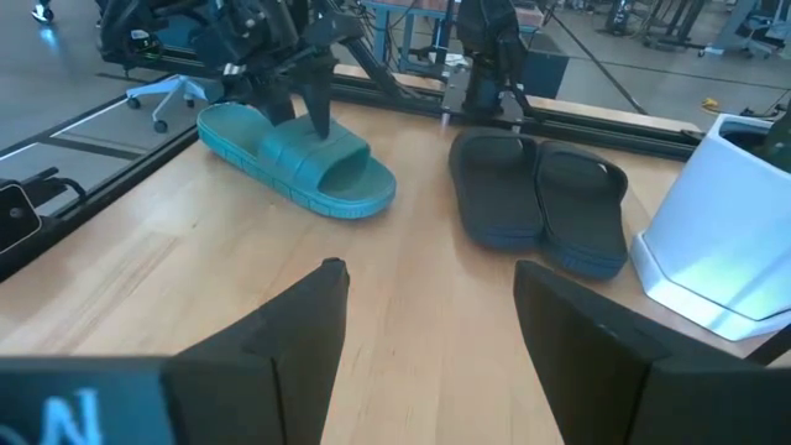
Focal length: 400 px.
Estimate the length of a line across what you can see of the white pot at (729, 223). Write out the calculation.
True size ~ 16.3 cm
Opposite edges: (710, 129), (710, 330)
Size in the image = 330 - 129 = 201 px
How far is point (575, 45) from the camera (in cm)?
416.3
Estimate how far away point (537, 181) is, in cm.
44.2
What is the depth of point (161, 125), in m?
2.22
